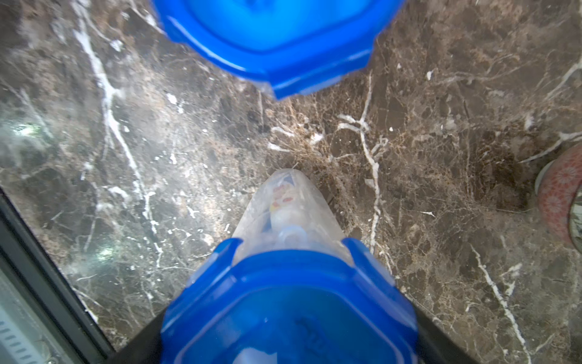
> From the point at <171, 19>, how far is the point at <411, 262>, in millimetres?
294 mm
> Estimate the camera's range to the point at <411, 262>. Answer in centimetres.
24.7 cm
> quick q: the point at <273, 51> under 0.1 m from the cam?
Yes
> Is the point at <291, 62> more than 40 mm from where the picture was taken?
Yes
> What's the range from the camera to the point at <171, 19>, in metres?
0.060 m
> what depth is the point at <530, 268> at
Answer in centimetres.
24.9 cm
